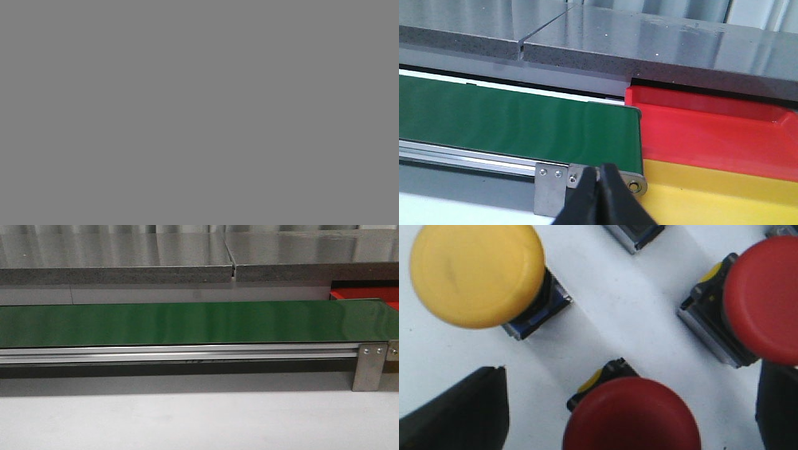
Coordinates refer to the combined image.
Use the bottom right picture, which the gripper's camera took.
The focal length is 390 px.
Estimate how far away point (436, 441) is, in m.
0.074
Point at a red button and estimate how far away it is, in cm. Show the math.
Location: (632, 444)
Opposite edges: (563, 440), (700, 440)
Apparent size = 700 − 563 = 137 px
Physical size ≈ 3.8 cm
Distance = focal length × physical size ÷ apparent size = 390 × 3.8 ÷ 137 = 10.8 cm
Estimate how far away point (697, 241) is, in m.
0.192
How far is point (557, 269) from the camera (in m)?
0.187
